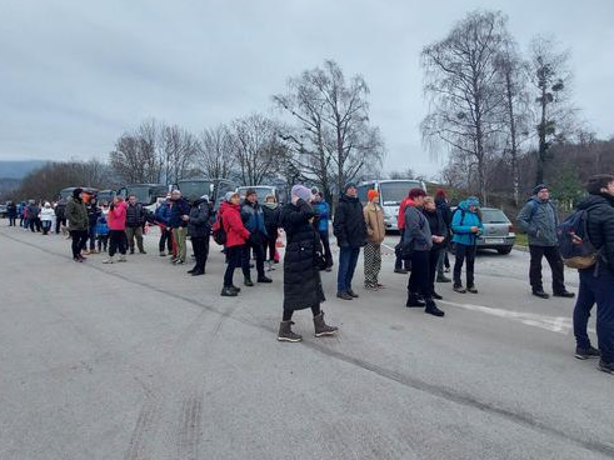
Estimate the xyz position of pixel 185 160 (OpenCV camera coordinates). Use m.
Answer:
(-16.58, -9.61, 60.33)

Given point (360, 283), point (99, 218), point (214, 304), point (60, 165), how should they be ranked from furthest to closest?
point (60, 165)
point (99, 218)
point (360, 283)
point (214, 304)

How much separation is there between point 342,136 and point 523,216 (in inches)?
1335

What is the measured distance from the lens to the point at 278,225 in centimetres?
549

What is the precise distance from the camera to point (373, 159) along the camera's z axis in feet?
132

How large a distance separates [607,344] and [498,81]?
85.5ft

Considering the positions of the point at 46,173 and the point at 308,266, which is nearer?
the point at 308,266

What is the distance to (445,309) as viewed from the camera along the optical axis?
647 cm

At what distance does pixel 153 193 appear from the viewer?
2405cm

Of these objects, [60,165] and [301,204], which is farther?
[60,165]

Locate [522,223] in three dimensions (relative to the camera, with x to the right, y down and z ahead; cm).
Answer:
(354, -12, 704)

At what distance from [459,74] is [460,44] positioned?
1.96 metres

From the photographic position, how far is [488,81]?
26373 mm

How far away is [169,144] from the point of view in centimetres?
6035

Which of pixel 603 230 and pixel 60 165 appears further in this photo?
pixel 60 165

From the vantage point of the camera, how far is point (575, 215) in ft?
14.3

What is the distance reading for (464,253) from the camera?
25.0ft

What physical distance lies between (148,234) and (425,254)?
62.5ft

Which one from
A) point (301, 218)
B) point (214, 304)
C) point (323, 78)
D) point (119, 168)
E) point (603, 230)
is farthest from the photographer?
point (119, 168)

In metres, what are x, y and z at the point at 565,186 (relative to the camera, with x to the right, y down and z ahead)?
(14.11, -2.36, 23.07)

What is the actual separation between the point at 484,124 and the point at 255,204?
73.1ft

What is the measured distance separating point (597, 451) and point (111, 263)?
37.9 feet

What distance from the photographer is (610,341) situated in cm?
403
